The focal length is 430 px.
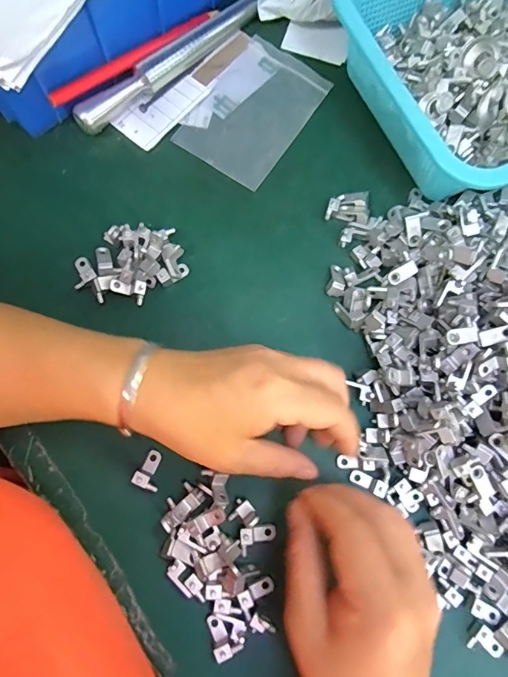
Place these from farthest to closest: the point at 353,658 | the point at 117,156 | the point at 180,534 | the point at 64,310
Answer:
1. the point at 117,156
2. the point at 64,310
3. the point at 180,534
4. the point at 353,658

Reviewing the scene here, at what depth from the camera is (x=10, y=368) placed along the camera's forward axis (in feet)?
0.769

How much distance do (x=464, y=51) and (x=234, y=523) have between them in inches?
14.29

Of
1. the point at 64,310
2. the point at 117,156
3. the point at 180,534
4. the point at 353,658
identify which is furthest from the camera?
the point at 117,156

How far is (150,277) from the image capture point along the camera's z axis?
0.305 metres

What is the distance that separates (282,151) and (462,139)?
0.131 metres

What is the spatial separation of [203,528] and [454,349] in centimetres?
19.8

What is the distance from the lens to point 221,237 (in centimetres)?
32.1

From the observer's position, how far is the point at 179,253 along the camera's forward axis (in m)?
0.314

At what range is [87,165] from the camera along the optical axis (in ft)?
1.090

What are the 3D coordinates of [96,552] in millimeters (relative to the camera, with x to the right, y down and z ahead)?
(-100, 136, 271)

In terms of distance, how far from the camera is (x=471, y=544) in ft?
0.903

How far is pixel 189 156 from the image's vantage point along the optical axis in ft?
1.104

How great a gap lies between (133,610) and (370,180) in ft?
1.140

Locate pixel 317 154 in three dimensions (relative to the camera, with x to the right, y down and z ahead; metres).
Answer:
(0.051, -0.147, 0.342)

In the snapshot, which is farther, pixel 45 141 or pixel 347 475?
pixel 45 141

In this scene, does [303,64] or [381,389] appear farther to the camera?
[303,64]

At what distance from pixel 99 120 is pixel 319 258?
19.9cm

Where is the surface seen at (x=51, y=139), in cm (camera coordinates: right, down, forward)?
(-15.7, -15.5, 33.3)

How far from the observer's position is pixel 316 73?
0.359m

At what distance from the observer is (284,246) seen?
1.059 feet

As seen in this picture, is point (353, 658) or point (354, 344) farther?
point (354, 344)

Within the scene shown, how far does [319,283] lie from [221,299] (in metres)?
0.074
